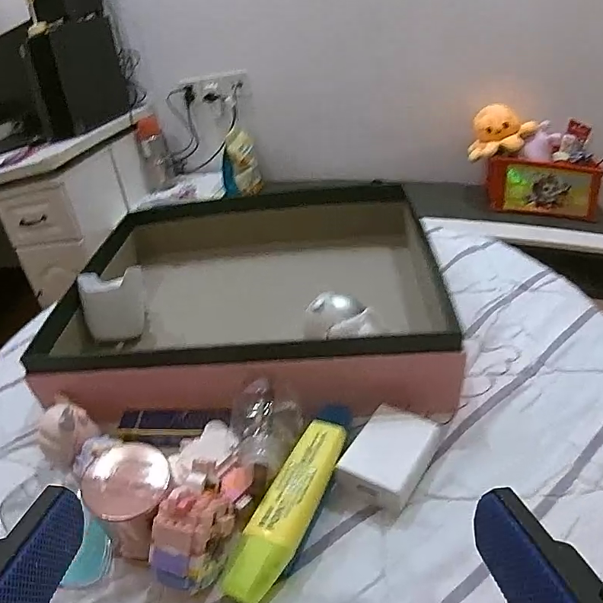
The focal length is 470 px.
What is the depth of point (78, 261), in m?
1.275
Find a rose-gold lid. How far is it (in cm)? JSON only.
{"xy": [126, 485], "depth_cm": 20.7}
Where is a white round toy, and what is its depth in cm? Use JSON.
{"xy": [339, 314], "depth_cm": 28.4}
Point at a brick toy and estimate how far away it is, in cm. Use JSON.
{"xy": [194, 534], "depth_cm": 18.9}
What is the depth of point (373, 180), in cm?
128.1
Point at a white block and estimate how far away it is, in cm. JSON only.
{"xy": [388, 454], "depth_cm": 23.3}
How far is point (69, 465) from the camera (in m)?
0.271
